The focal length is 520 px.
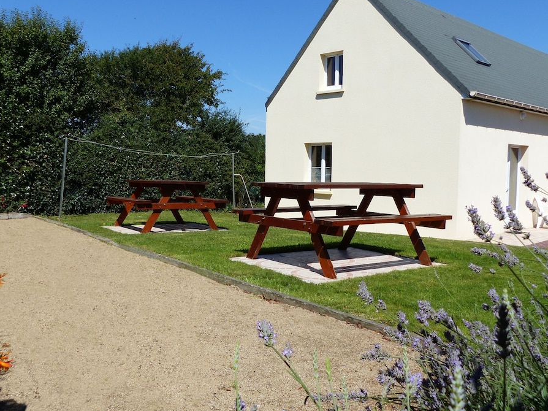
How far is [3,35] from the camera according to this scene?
1609 cm

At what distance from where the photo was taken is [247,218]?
24.8ft

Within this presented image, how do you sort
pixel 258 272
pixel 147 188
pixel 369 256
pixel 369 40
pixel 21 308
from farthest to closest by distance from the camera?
1. pixel 147 188
2. pixel 369 40
3. pixel 369 256
4. pixel 258 272
5. pixel 21 308

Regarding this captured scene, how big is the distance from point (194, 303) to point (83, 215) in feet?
31.4

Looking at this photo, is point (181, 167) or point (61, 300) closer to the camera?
point (61, 300)

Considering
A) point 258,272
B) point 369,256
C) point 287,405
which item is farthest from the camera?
point 369,256

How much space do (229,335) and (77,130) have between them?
13522 mm

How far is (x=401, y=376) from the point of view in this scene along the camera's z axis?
2.16 m

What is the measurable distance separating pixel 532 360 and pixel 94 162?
13.4m

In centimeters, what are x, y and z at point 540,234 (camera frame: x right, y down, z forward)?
(586, 64, 1152)

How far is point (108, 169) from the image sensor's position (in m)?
14.2

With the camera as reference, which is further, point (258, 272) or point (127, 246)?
point (127, 246)

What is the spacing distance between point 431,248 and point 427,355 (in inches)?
283

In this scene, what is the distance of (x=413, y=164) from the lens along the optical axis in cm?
1117

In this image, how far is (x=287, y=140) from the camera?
46.5ft

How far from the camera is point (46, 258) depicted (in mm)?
7722

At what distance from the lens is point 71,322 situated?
4.65 meters

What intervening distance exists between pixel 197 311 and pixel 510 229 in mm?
3432

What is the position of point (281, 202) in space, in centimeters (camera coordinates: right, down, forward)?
(21, -10, 1455)

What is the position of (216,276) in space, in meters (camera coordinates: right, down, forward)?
(-0.72, 0.88, 6.43)

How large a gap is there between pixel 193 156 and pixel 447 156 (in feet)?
25.5

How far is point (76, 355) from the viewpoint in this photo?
3.83 m

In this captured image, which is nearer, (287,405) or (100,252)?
(287,405)
